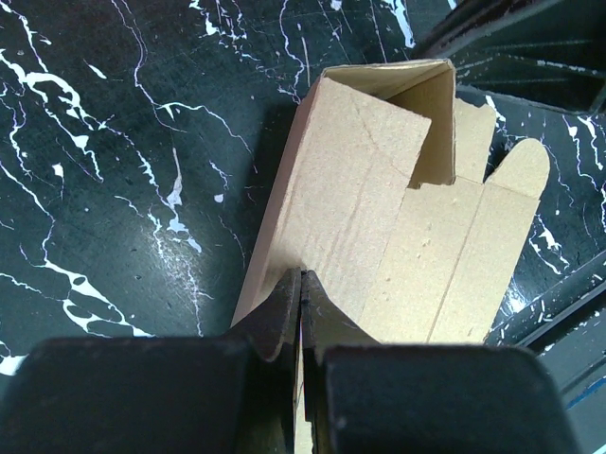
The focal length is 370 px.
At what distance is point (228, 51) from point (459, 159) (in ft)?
0.538

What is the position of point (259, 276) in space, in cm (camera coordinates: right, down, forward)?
(-1.8, 1.9, 15.1)

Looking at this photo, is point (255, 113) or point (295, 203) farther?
point (255, 113)

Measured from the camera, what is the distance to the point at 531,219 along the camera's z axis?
10.64 inches

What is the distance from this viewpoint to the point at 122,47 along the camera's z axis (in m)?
0.202

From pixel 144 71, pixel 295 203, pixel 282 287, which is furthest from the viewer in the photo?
pixel 144 71

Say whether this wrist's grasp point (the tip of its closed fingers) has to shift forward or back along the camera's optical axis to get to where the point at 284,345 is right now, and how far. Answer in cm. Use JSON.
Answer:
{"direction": "back", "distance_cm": 7.6}

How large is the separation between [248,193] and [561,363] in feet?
0.952

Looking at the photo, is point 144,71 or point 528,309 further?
point 528,309

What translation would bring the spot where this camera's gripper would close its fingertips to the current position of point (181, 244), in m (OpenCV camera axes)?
(-0.074, -0.011, 0.078)

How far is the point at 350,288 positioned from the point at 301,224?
0.110ft

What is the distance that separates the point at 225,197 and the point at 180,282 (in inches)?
2.40

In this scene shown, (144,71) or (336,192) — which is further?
(144,71)

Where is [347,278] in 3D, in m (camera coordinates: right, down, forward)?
(0.017, 0.020, 0.152)

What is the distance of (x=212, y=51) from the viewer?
0.211m

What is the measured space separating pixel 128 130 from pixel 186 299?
0.351 feet

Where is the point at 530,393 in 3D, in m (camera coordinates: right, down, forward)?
(0.019, 0.014, 0.031)

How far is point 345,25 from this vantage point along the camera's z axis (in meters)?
0.223

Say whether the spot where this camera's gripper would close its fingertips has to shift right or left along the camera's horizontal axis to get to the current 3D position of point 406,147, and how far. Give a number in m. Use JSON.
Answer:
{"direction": "right", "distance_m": 0.043}

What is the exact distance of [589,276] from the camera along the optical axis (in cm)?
29.4

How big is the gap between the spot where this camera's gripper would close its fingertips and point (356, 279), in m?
0.024

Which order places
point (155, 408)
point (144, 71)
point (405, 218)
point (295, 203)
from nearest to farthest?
point (155, 408) < point (295, 203) < point (144, 71) < point (405, 218)

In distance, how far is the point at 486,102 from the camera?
0.246 m

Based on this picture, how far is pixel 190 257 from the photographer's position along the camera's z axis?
0.754 feet

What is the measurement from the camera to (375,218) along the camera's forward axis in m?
0.150

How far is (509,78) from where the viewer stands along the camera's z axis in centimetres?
15.8

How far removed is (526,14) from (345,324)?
12.7cm
